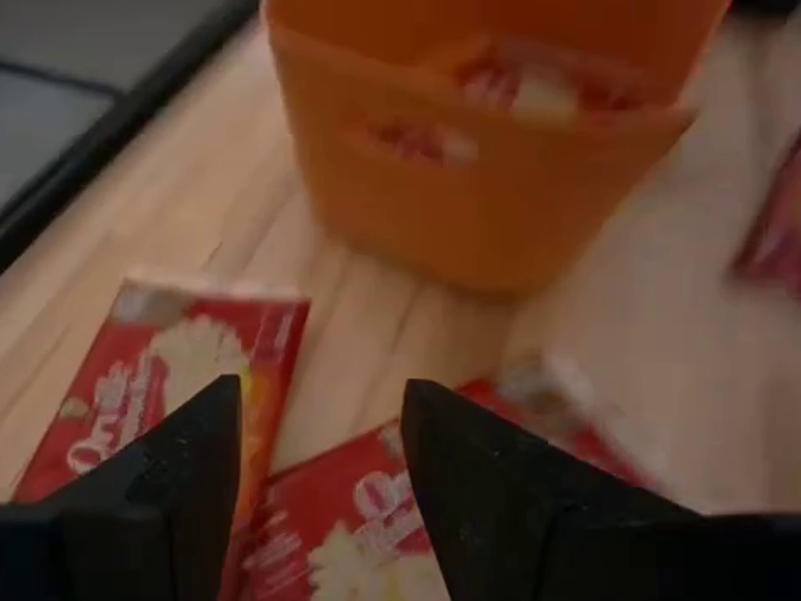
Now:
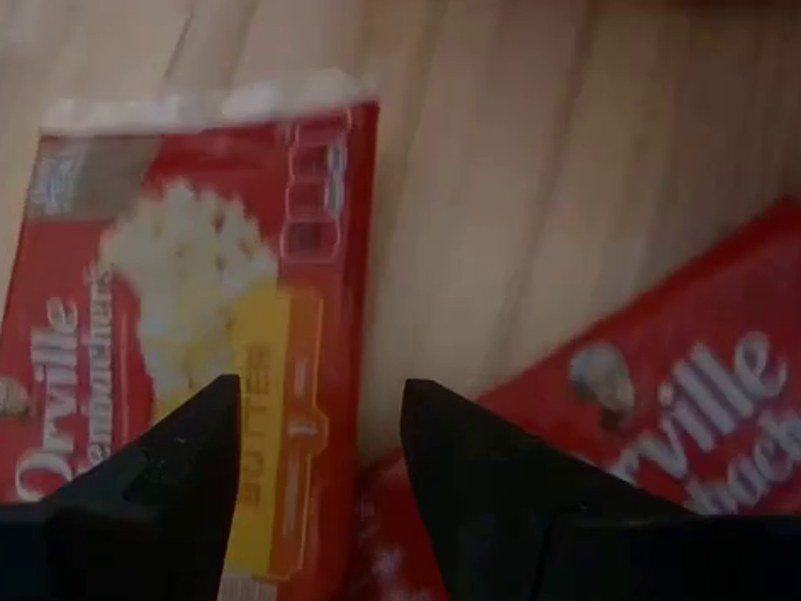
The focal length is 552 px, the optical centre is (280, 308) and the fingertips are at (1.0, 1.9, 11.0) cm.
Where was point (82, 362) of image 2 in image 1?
[126, 396]
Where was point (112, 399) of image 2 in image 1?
[140, 419]
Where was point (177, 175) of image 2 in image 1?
[203, 314]
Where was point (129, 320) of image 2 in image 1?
[160, 379]
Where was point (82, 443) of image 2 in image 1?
[116, 440]
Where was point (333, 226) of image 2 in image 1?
[279, 350]
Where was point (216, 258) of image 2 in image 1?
[216, 356]
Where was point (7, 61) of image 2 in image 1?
[110, 241]
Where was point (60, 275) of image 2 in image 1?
[124, 350]
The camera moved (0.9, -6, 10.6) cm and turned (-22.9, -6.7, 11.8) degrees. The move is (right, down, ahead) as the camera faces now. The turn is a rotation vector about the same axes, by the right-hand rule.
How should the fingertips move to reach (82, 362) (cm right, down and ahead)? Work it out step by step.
In image 1: (126, 396)
Lens distortion: small
With the camera's turn undone = (126, 396) rotated by (22.9, 6.7, -11.8) degrees = (191, 197)
Parallax in y = 197 - 362 = -165 px
Pixels from centre = 197 - 308 = -111 px
Depth = (focal length × move down - pixels from centre × move ahead) / parallax = (552 × (-6) - (-111) × 10.6) / (-165) = (-3312 - (-1176.6)) / (-165) = -2135.4 / (-165) = 12.9 cm
Right of the camera = (x - centre x) × depth / focal length = (82 - 280) × 12.9 / 552 = -4.6 cm
Down from the camera = (y - centre y) × depth / focal length = (362 - 308) × 12.9 / 552 = 1.3 cm
Offset = (right, down, depth) - fingertips = (-4.6, 1.3, 12.9) - (1.0, 1.9, 11.0) = (-5.6, -0.6, 1.9) cm
Between the fingers? no
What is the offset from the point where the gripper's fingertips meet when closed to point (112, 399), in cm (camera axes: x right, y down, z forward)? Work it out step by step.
In image 1: (140, 419)
Lens distortion: small
With the camera's turn undone = (140, 419) rotated by (22.9, 6.7, -11.8) degrees = (210, 216)
Parallax in y = 216 - 399 = -183 px
Pixels from centre = 216 - 308 = -92 px
Depth = (focal length × move down - pixels from centre × move ahead) / parallax = (552 × (-6) - (-92) × 10.6) / (-183) = (-3312 - (-975.2)) / (-183) = -2336.8 / (-183) = 12.8 cm
Right of the camera = (x - centre x) × depth / focal length = (112 - 280) × 12.8 / 552 = -3.9 cm
Down from the camera = (y - centre y) × depth / focal length = (399 - 308) × 12.8 / 552 = 2.1 cm
Offset = (right, down, depth) - fingertips = (-3.9, 2.1, 12.8) - (1.0, 1.9, 11.0) = (-4.9, 0.2, 1.8) cm
Between the fingers? no
